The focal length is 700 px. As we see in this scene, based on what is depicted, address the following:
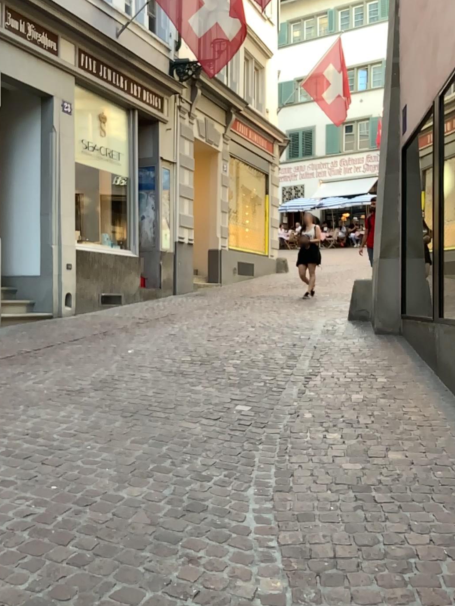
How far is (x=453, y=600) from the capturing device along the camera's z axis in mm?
2349

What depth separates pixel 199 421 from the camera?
4390 millimetres

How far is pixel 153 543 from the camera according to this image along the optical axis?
272cm

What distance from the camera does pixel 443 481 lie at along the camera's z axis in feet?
11.1

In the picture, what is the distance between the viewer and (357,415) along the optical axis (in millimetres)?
4540

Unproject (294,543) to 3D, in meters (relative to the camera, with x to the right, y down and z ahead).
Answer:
(0.26, 0.95, 2.77)

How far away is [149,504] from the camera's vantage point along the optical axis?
10.1ft

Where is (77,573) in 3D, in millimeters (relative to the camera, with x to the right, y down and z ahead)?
(-521, 944, 2451)

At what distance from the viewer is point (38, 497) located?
10.1 ft

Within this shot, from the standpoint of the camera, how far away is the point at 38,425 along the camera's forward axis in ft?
13.5

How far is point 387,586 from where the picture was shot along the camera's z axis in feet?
8.00

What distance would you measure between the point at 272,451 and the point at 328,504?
762 millimetres

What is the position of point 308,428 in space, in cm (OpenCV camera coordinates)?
(49, 77, 429)
